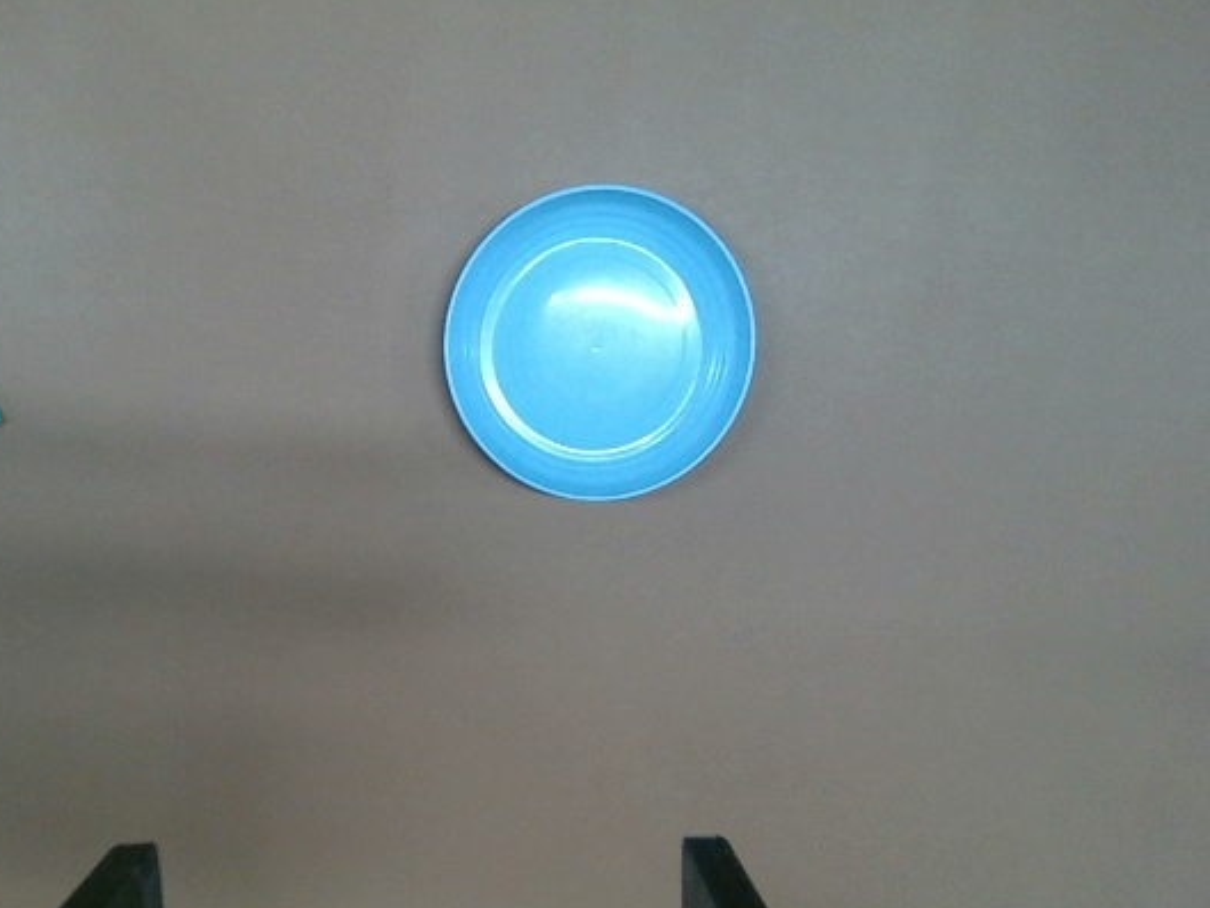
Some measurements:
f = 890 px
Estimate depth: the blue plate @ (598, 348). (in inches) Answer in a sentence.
From where the picture was taken, the blue plate @ (598, 348) is about 23 in away.
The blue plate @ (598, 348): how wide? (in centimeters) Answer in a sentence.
The blue plate @ (598, 348) measures 20 cm across.
